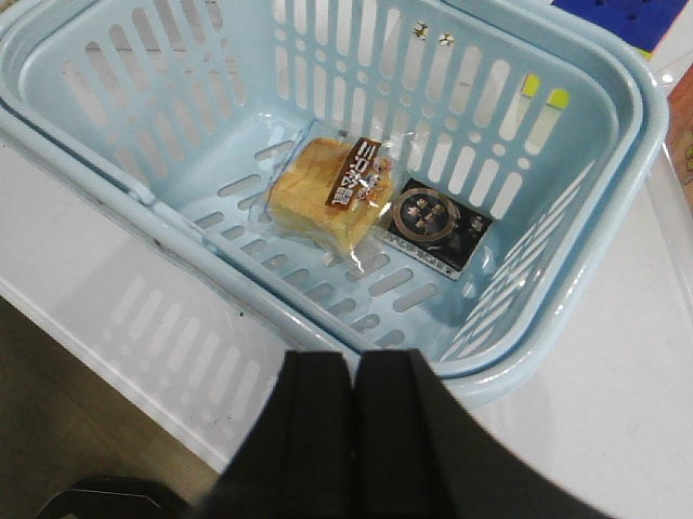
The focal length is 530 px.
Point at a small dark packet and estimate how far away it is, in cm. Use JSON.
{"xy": [434, 229], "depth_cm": 40.6}
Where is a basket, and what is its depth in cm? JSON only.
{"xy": [165, 105], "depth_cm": 39.1}
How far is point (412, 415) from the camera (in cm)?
9.1
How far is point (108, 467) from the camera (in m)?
1.08
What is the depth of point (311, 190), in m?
0.39
